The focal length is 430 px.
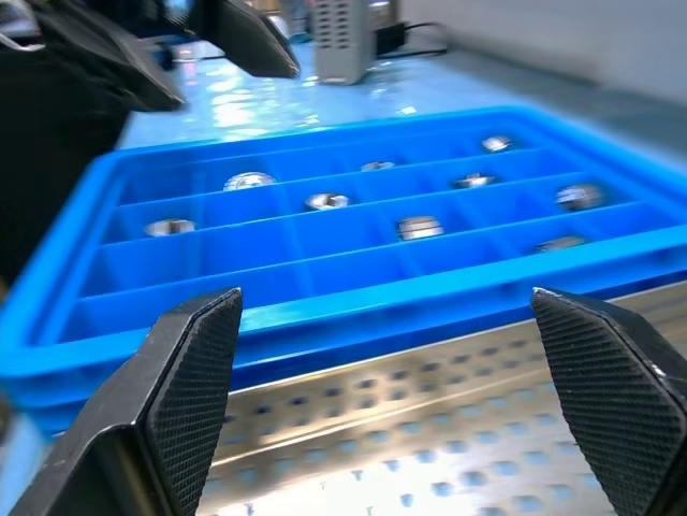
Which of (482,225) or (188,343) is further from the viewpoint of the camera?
(482,225)

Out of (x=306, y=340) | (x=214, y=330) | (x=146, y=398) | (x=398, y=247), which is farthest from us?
(x=398, y=247)

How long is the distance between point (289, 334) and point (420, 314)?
56mm

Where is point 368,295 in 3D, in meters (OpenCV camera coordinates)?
(0.013, 0.014, 0.174)

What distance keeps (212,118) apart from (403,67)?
0.427 meters

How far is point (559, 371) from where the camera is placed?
91mm

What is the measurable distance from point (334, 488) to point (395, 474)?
2.6 cm

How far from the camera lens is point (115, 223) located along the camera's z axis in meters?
0.281

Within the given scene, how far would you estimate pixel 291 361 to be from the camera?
0.173 meters

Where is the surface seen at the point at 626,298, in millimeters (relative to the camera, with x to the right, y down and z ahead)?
(135, 17, 195)

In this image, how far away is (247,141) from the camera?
332 mm

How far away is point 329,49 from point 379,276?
587mm

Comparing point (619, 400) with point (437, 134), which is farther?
point (437, 134)

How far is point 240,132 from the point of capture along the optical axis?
20.67 inches

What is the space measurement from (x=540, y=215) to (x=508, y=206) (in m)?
0.023

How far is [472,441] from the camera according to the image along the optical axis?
18.2 centimetres

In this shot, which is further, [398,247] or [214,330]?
[398,247]

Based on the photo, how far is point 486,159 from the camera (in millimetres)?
337

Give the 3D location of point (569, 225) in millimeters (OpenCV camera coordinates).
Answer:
(142, -22, 254)

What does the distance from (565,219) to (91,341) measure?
254 mm

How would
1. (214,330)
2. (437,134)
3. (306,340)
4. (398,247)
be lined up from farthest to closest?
(437,134), (398,247), (306,340), (214,330)

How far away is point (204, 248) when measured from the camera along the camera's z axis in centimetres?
25.8

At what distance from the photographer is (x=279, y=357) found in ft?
0.556
